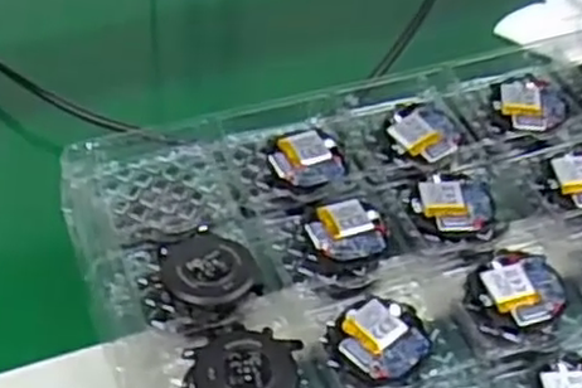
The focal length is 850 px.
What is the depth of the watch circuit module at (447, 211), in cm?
43.1
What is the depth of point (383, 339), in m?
0.380
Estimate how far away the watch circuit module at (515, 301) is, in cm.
40.0
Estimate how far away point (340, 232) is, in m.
0.414
